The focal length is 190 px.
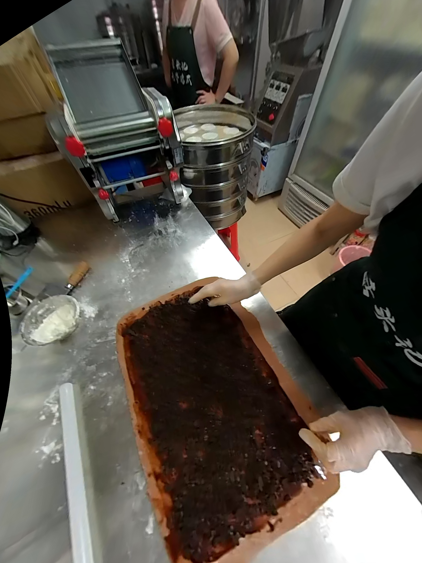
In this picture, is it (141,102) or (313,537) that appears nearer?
(313,537)

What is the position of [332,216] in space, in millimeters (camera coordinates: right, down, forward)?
(257, -139, 394)

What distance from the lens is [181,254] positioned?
697mm

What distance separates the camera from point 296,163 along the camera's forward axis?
160.9cm

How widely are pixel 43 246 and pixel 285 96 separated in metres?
1.871

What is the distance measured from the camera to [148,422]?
0.417 m

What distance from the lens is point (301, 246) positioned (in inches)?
17.42

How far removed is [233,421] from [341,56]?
2.037 meters

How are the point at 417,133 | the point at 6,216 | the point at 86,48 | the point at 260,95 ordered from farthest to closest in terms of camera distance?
1. the point at 260,95
2. the point at 6,216
3. the point at 86,48
4. the point at 417,133

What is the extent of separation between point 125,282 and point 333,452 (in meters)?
0.655

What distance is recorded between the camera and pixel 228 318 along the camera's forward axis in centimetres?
54.8

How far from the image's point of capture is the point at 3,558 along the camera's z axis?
1.183 feet

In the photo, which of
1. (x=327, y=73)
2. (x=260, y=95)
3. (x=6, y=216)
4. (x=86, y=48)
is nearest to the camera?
(x=86, y=48)

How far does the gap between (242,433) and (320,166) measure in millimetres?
1895

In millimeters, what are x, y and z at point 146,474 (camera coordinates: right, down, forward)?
(-130, 390, 375)

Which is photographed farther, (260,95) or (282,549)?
(260,95)

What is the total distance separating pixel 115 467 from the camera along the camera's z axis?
1.265ft

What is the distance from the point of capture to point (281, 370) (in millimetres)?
476

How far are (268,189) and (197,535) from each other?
7.294ft

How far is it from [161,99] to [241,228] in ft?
4.310

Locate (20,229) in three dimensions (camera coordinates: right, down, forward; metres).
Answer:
(-0.749, -0.205, 0.731)

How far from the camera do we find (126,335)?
20.47 inches

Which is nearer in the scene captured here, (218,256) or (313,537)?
(313,537)
